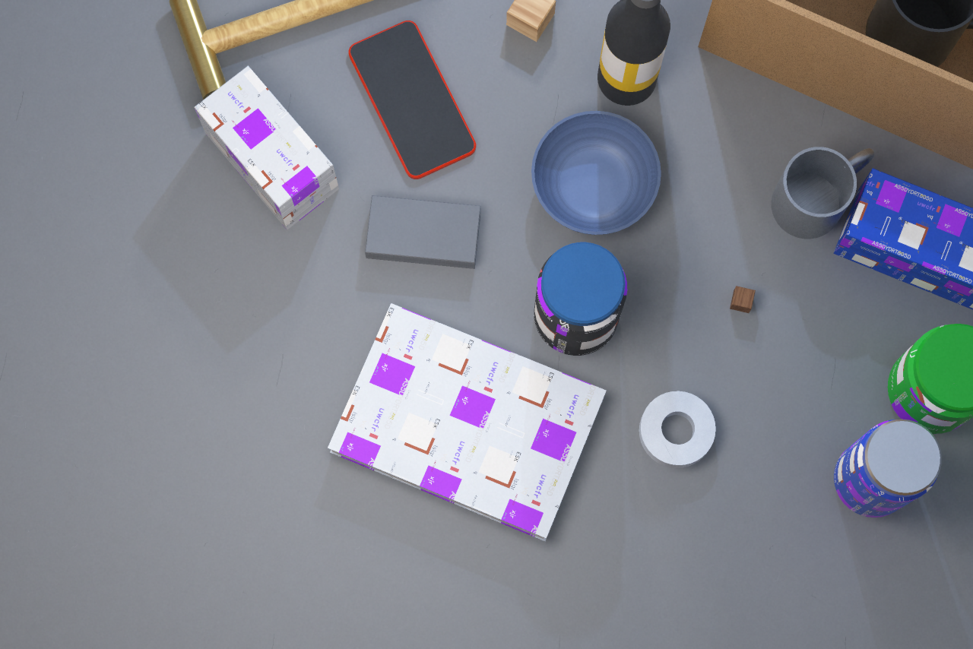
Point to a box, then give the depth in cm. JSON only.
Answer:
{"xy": [423, 232], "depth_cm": 182.2}

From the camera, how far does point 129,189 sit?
1.855m

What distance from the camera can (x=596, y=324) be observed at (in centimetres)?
170.7

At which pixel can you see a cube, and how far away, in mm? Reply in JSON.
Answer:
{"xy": [742, 299], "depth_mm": 1812}

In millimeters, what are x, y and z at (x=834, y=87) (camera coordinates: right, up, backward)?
(341, 232, -1833)

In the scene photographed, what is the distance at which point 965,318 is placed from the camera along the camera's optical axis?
1.828 meters

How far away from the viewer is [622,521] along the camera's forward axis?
1783 mm

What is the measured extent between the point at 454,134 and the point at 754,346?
36.2 centimetres

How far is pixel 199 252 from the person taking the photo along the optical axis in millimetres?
1841

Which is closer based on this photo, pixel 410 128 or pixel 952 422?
pixel 952 422

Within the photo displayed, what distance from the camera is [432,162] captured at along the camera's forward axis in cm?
185.4

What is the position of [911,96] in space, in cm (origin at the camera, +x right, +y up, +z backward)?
(40.3, 21.6, -177.2)

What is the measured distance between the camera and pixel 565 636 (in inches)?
69.22

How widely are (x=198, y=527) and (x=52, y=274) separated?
0.290 meters

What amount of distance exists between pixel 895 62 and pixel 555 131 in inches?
13.16

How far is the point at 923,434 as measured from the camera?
5.444ft

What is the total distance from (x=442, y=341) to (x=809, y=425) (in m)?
0.364

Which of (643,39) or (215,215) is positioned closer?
(643,39)
